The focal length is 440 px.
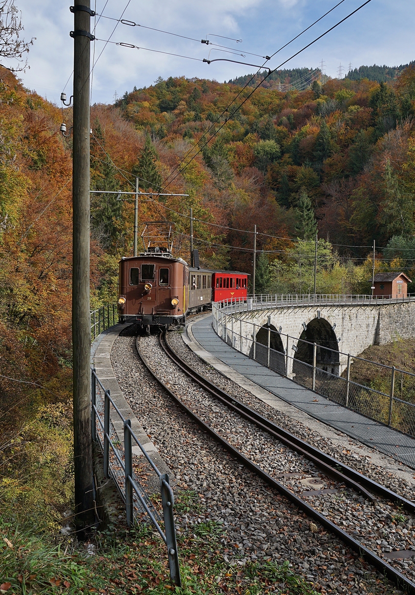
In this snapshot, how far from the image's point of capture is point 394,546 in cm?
484

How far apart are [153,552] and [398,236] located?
2218 inches

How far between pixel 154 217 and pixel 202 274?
15.3m

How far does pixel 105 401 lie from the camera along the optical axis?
6.37 m

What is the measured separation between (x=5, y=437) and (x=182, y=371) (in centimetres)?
496

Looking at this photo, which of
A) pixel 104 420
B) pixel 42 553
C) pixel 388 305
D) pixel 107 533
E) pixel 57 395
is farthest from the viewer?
pixel 388 305

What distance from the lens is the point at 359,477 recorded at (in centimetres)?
642

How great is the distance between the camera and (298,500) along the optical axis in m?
5.61

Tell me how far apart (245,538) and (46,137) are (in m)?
28.9

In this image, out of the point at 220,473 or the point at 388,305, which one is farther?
the point at 388,305

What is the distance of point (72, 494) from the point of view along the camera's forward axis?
27.4 feet

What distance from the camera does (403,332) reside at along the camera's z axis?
4992 cm

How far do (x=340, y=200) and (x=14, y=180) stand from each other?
63.5 meters

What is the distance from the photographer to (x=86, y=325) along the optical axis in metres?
6.16

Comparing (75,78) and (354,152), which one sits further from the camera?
(354,152)

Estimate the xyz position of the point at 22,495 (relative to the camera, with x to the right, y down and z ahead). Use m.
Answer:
(-3.18, 3.39, 7.46)

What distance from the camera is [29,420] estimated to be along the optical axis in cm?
1286

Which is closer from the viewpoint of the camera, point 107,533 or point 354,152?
point 107,533

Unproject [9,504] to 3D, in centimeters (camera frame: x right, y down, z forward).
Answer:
(-268, 281, 592)

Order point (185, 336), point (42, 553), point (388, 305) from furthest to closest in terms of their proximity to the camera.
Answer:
1. point (388, 305)
2. point (185, 336)
3. point (42, 553)

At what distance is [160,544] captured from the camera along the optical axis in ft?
14.8

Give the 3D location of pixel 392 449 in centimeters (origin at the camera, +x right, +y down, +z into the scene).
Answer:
(336, 274, 789)

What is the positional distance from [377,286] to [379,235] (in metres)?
14.3
